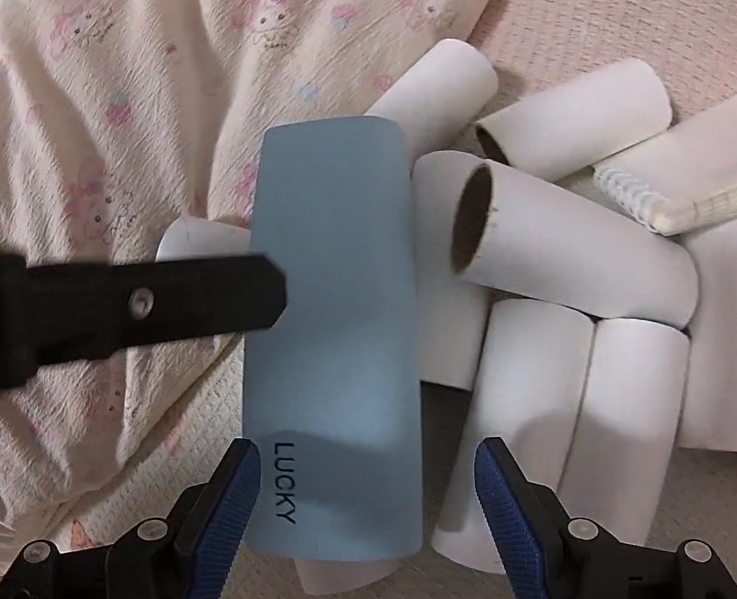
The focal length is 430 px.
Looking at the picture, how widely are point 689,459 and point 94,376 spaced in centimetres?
30.3

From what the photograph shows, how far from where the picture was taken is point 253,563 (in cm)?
18.9

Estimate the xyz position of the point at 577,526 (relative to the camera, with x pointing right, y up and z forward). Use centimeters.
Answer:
(4.3, -4.5, 6.9)

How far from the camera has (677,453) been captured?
0.146 meters

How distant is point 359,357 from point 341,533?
55 millimetres

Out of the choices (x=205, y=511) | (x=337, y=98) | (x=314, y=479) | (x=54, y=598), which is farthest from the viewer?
(x=337, y=98)

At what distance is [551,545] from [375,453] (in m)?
0.065

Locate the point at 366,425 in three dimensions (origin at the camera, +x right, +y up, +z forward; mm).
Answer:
(-1, -37, 123)

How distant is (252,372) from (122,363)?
0.397 feet

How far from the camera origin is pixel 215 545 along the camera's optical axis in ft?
0.232

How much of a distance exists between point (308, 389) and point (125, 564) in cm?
7.8

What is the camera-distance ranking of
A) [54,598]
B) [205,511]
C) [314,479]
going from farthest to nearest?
[314,479]
[205,511]
[54,598]

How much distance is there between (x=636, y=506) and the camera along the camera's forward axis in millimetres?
128

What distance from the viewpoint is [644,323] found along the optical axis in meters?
0.145

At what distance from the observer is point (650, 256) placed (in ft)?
0.473

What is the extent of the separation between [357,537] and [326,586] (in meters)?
0.049

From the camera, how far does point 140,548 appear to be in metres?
0.059

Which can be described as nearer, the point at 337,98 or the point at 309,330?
the point at 309,330

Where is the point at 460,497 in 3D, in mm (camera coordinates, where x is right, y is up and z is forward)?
(35, -73, 143)

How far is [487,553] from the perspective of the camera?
0.130 metres

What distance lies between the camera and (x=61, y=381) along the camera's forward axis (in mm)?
189

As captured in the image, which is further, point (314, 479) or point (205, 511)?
point (314, 479)

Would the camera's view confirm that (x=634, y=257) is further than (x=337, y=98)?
No
